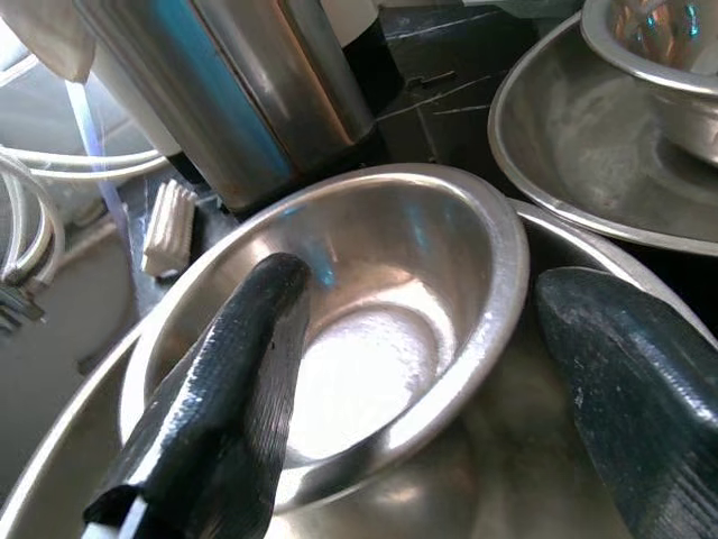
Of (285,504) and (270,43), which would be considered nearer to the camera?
(285,504)

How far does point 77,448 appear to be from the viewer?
156 mm

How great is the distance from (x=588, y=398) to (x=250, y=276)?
65 millimetres

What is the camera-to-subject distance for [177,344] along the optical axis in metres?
0.149

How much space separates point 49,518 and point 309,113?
0.214m

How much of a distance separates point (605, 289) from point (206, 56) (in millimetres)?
223

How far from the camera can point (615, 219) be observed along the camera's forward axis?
153 millimetres

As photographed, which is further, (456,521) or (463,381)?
(456,521)

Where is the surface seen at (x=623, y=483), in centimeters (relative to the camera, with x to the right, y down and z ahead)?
(4.0, 3.3, 6.8)

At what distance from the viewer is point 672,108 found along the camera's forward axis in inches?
5.22

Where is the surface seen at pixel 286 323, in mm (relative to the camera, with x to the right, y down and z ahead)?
(-13, 10, 78)

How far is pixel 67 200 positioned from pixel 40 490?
363mm

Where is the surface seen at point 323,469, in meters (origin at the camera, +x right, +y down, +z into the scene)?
(-0.008, 0.041, 0.089)

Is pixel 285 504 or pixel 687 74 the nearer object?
pixel 285 504

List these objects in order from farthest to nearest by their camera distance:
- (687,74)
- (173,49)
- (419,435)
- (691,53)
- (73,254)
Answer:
1. (73,254)
2. (173,49)
3. (691,53)
4. (687,74)
5. (419,435)

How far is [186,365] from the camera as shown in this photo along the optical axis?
63 millimetres

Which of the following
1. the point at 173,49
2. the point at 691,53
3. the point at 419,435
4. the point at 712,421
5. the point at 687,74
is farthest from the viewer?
the point at 173,49

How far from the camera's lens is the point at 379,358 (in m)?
0.151

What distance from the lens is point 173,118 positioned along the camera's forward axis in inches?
9.89

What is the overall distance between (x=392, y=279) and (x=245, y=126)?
142 mm

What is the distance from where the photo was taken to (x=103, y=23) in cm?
21.9

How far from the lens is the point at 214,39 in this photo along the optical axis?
0.735 ft

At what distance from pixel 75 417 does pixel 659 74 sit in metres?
0.211
